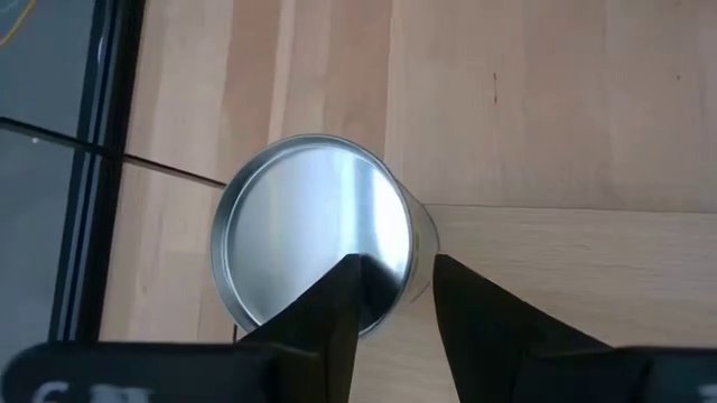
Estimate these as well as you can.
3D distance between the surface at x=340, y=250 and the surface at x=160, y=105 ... 29 cm
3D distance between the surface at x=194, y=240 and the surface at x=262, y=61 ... 16 cm
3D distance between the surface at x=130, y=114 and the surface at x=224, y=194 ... 27 cm
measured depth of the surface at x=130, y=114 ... 33 cm
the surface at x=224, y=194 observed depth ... 13 cm
